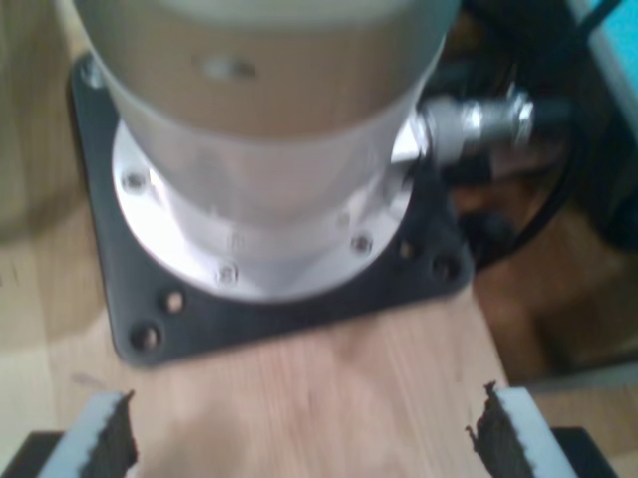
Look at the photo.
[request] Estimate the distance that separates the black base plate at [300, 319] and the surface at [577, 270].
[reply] 36.6 inches
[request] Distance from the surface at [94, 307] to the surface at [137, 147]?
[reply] 2.5 inches
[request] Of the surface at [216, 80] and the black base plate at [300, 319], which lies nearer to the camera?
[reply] the surface at [216, 80]
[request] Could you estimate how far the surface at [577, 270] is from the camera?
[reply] 41.1 inches
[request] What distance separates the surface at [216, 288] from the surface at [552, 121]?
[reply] 5.8 inches
